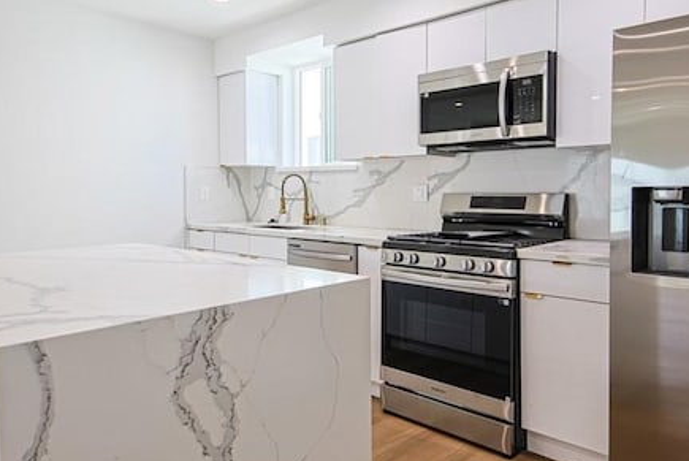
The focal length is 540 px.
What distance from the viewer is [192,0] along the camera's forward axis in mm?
3517

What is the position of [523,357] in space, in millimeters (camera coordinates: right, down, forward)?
(784, 549, 2380)

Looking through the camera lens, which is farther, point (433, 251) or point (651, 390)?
point (433, 251)

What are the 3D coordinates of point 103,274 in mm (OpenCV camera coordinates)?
(-694, 125, 1622)

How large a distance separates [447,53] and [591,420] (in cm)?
188

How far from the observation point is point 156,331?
1.10 metres

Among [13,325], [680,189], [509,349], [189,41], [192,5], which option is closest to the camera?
[13,325]

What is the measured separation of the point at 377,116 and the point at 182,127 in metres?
1.84

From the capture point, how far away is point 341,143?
136 inches

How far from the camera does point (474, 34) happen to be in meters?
2.72

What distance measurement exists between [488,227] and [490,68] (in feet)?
2.82

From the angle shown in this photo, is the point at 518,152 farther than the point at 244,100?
No

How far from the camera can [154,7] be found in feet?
12.0

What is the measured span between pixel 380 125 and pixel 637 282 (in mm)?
1737

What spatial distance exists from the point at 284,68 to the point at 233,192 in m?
1.13

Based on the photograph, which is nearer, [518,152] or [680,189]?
[680,189]

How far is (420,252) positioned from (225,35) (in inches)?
106

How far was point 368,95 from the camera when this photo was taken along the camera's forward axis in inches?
129

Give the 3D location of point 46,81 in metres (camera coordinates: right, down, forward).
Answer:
(-1.95, -0.98, 3.61)

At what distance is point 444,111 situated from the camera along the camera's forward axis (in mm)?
2820

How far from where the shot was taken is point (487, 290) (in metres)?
2.42

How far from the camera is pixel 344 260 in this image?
3102 mm

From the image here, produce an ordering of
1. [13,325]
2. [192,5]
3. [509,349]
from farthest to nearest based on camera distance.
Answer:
[192,5] > [509,349] > [13,325]
